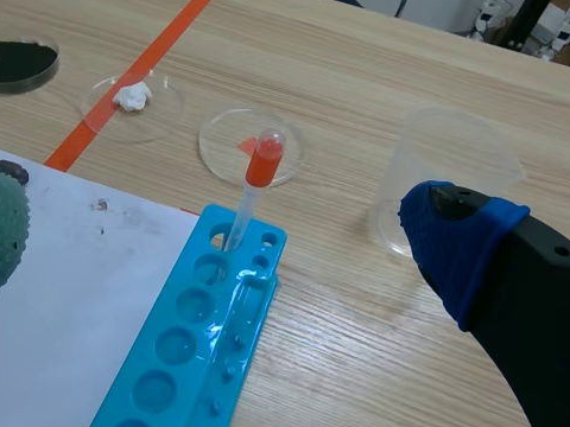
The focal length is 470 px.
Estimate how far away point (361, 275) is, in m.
0.335
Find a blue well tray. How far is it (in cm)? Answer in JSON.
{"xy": [170, 378], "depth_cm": 23.8}
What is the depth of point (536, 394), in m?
0.077
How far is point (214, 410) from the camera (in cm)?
25.0
